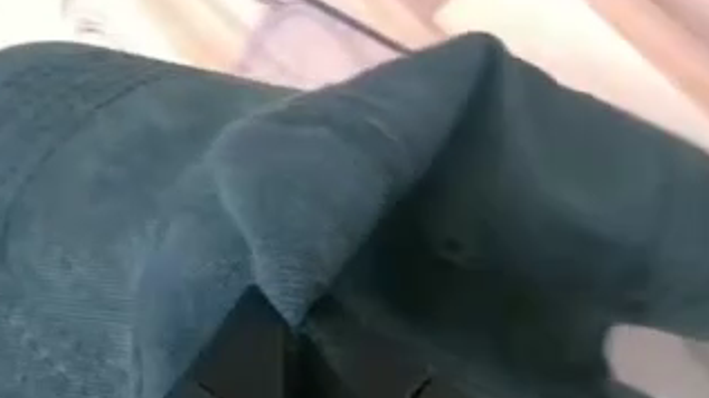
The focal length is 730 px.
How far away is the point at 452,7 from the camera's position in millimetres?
287

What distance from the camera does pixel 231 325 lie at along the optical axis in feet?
0.292

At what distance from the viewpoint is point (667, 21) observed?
26.2 cm

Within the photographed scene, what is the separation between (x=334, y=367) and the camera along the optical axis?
0.258 ft

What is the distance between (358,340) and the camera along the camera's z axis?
86 mm

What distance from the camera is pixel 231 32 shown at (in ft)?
1.058

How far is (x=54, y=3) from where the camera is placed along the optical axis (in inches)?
14.16

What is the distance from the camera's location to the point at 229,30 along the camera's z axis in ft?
1.059

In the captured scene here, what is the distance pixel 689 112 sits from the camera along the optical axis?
26.3cm

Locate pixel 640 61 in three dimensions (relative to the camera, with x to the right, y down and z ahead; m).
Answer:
(0.095, -0.047, 0.267)

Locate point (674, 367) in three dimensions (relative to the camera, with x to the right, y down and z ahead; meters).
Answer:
(0.108, 0.058, 0.273)
